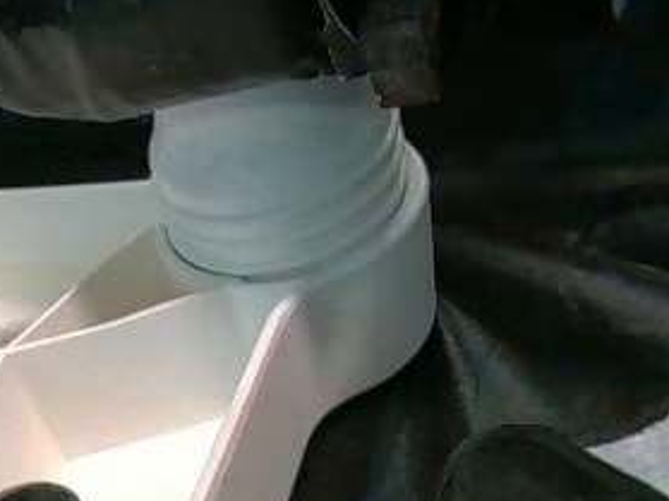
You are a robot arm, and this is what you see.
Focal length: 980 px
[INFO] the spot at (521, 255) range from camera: 23.6 cm.
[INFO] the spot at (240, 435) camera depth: 15.1 cm.
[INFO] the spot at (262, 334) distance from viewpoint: 17.1 cm.
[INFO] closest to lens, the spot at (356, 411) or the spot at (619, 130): The spot at (356, 411).
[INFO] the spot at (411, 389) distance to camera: 21.0 cm.
